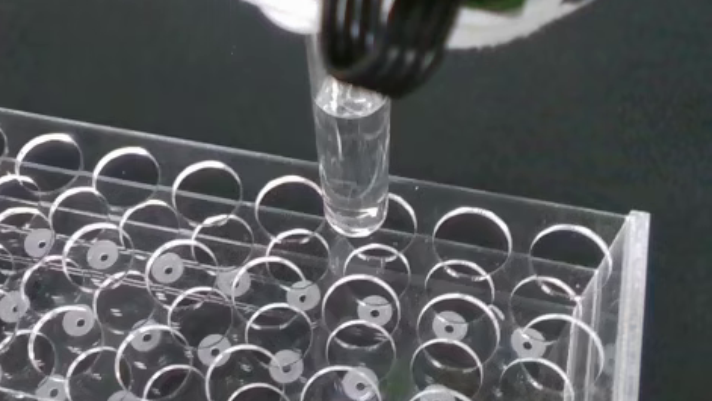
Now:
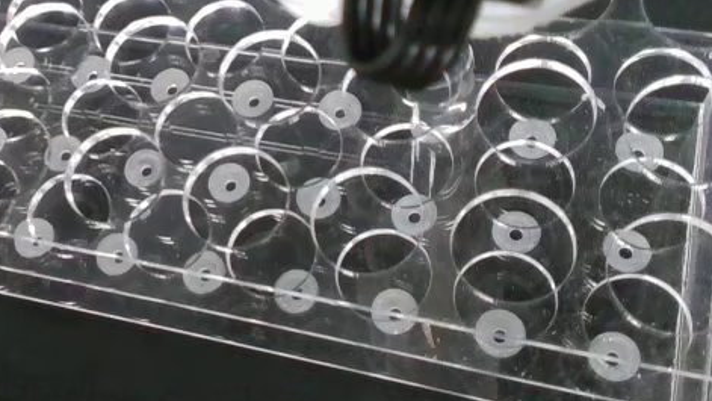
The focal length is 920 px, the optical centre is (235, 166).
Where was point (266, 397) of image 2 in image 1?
out of view
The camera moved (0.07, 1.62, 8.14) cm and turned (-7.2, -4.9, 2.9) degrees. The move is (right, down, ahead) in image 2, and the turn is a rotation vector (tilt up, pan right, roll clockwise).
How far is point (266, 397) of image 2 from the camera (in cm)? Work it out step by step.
Match in image 1: out of view, so can't triangulate
Depth by eye ~ 21.8 cm
